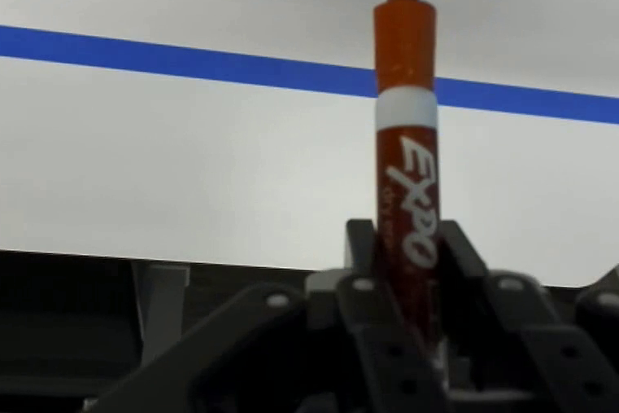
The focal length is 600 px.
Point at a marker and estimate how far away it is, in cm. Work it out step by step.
Location: (404, 17)
Endpoints: (376, 172), (437, 171)
Apparent size = sqrt((437 - 376)^2 + (172 - 171)^2) = 61 px
Actual size ≈ 1.6 cm
Distance = focal length * actual size / apparent size = 600 * 1.6 / 61 = 15.7 cm
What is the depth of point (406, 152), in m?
0.153
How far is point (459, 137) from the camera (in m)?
0.417
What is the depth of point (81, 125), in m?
0.404
